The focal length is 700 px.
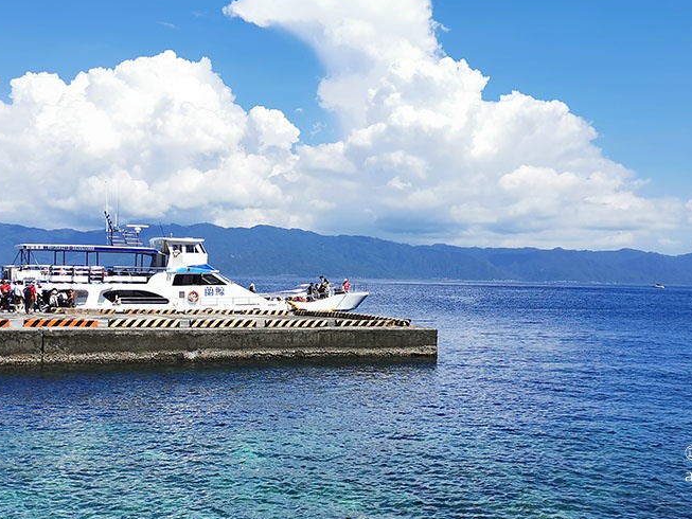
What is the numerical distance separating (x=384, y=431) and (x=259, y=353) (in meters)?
15.2

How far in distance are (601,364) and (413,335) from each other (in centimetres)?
1321

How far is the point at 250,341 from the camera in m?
37.5

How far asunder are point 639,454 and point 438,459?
6.56 metres

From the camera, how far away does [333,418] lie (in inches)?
996

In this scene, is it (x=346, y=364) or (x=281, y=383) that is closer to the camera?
(x=281, y=383)

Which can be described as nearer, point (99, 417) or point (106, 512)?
point (106, 512)

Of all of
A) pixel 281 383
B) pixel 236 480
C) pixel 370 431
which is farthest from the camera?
pixel 281 383

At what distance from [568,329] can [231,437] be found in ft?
196

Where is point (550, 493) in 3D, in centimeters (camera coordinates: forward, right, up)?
(1750, 504, -580)

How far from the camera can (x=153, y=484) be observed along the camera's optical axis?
16744 millimetres

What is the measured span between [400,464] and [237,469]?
4.54m

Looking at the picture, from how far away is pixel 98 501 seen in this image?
1527 centimetres

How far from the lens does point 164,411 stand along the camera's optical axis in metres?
25.3

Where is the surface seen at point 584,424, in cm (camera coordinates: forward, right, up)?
(2636, 883, -615)

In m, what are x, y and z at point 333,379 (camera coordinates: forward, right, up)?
(33.93, -0.65, -5.90)

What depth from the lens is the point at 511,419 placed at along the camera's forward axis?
26.4m

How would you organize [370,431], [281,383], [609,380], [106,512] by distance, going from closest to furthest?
[106,512] → [370,431] → [281,383] → [609,380]

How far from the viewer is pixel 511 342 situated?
5850 centimetres

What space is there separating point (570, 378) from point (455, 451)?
19.3m

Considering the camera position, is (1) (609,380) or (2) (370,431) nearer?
(2) (370,431)

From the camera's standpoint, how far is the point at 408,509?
1571cm

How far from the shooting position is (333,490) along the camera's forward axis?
55.6 ft
